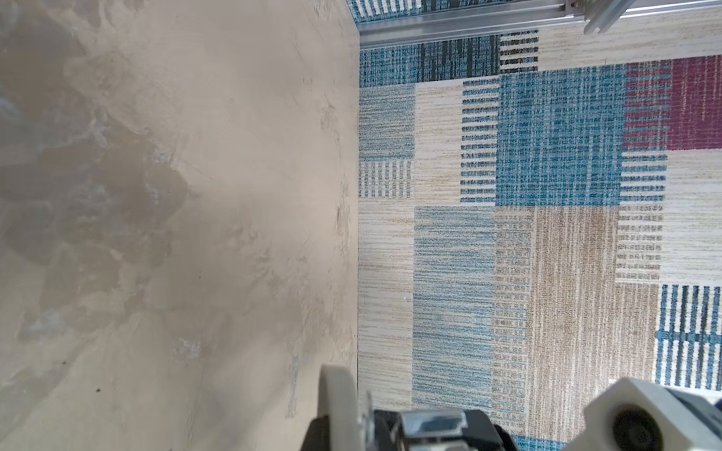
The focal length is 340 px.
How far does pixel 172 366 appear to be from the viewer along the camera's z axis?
16.2cm

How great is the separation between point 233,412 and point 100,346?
4.63 inches

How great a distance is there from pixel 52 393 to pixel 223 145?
0.141 meters

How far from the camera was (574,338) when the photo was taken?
0.603m

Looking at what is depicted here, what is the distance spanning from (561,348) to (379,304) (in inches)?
13.05

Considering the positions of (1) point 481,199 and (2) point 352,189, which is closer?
(2) point 352,189

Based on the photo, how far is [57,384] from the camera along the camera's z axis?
11.0 cm

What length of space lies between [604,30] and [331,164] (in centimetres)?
47.5

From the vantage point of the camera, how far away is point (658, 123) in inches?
22.42

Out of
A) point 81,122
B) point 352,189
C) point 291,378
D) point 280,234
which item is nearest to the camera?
point 81,122

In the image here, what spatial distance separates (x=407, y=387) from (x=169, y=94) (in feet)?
2.141

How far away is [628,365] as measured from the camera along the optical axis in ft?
1.922

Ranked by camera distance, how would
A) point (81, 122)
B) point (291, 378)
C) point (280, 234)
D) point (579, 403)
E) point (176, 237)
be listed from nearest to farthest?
point (81, 122)
point (176, 237)
point (280, 234)
point (291, 378)
point (579, 403)

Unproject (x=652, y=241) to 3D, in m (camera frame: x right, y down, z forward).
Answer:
(0.474, 0.027, 0.574)

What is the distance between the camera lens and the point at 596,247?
23.31 inches

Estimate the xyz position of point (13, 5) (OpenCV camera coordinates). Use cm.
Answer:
(-10.5, -6.2, 10.0)

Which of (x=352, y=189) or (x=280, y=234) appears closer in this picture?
(x=280, y=234)

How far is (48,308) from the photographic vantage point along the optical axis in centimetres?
10.7

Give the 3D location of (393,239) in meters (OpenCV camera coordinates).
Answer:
(0.061, 0.027, 0.668)

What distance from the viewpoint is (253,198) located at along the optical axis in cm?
24.1

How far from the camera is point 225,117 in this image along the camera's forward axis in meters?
0.210

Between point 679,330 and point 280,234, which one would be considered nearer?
point 280,234

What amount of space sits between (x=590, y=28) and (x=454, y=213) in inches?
13.12
